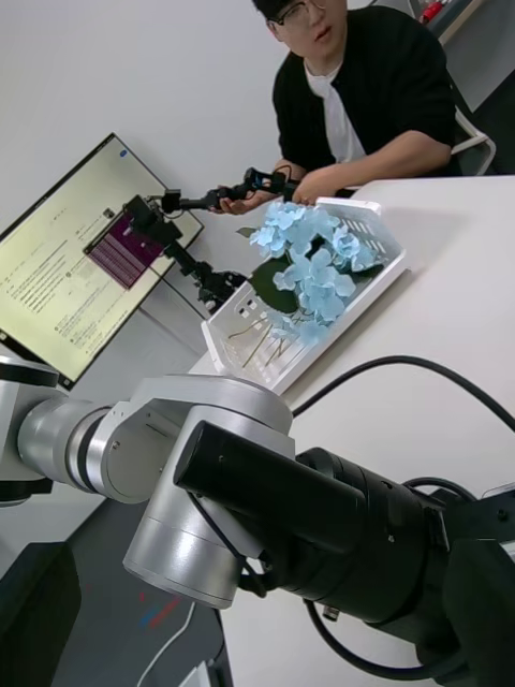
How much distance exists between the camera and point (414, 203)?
0.826m

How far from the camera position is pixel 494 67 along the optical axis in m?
2.679

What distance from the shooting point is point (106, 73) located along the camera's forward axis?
2020mm

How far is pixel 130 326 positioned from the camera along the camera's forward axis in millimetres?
2408

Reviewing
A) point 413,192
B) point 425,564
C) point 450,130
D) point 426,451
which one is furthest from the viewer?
point 450,130

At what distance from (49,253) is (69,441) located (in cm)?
181.3

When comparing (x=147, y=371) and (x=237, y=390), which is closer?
(x=237, y=390)

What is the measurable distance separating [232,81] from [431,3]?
3.164 ft

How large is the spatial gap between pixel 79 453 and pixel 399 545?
0.233 meters

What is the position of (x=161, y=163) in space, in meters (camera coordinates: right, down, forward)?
(-0.484, -0.969, 2.244)

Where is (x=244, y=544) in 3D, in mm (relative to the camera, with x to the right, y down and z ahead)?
(-4, 105, 221)

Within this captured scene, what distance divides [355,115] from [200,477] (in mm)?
1158

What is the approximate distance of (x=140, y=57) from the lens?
2033mm

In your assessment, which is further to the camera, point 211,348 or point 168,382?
point 211,348

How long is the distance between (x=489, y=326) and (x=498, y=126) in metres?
2.511

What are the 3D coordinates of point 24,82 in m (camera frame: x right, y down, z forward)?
(-1.062, -1.225, 1.941)

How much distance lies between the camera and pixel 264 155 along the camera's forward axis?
2.369 metres

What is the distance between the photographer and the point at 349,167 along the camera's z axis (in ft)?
3.500

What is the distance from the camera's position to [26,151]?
2.047 meters

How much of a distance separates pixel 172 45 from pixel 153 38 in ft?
0.293

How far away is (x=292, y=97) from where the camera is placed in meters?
1.176

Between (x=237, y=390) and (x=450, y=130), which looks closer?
(x=237, y=390)

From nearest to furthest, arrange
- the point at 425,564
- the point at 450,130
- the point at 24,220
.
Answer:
the point at 425,564
the point at 450,130
the point at 24,220
